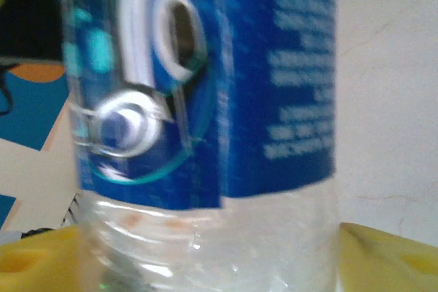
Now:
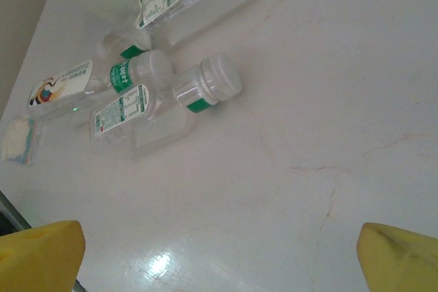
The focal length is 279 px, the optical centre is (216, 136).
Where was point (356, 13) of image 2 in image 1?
[419, 58]
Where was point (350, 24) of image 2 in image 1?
[413, 68]
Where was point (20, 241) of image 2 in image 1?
on the gripper
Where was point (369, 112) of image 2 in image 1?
[437, 144]
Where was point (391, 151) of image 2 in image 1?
out of view
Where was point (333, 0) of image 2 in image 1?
[396, 49]
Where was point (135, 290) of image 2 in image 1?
out of view
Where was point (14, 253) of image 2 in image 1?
on the gripper
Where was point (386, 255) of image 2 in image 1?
on the gripper
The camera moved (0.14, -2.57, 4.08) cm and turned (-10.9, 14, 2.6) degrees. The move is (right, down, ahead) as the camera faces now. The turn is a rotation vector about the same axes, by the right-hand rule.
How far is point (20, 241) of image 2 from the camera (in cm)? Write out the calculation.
Match in image 1: it moves with the camera, so can't triangulate
Depth by eye ≈ 7.5 cm
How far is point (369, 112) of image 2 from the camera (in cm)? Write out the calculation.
Match in image 1: (437, 144)
Lens distortion: small
Corrected for the turn = (437, 144) rotated by (10.9, -14, -2.6) degrees = (344, 86)
Disparity in y = 86 − 112 = -26 px
Pixels from centre = 86 − 136 = -50 px
Depth = (focal length × move down − pixels from centre × move ahead) / disparity = (279 × (-2.57) − (-50) × 4.08) / (-26) = (-717.03 − (-204)) / (-26) = -513.03 / (-26) = 19.7 cm
